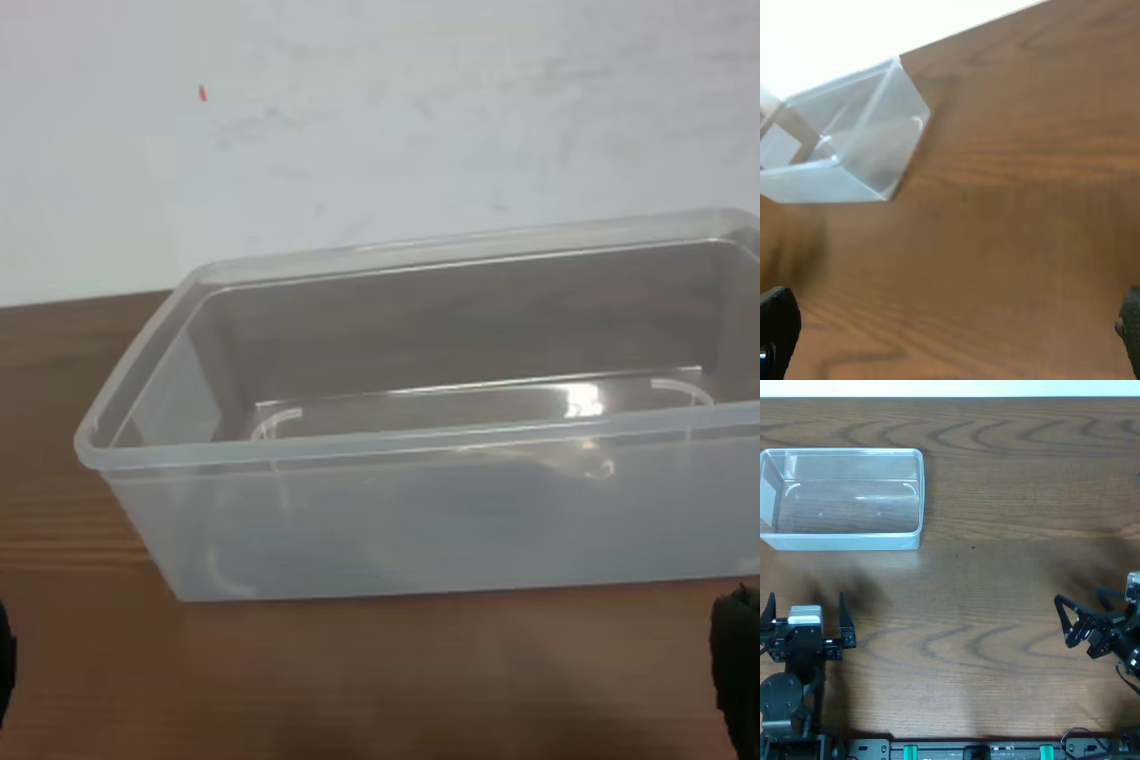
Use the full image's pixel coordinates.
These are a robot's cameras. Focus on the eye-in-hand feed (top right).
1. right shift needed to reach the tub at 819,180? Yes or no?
no
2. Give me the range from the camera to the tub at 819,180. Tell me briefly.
The tub at 819,180 lies at roughly 16.8 inches from the camera.
